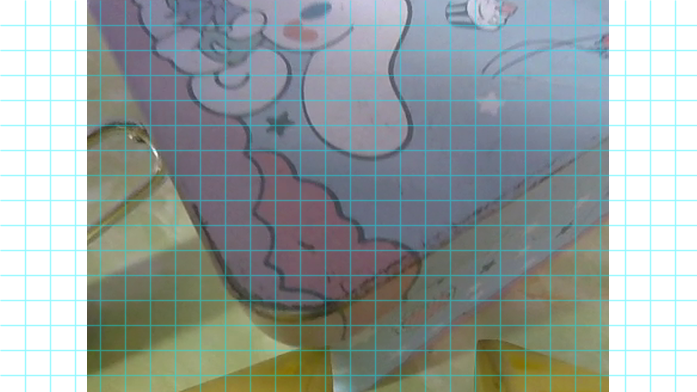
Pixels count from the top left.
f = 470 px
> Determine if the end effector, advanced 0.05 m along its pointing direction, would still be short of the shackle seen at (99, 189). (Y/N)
Y
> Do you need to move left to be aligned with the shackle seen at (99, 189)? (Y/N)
Y
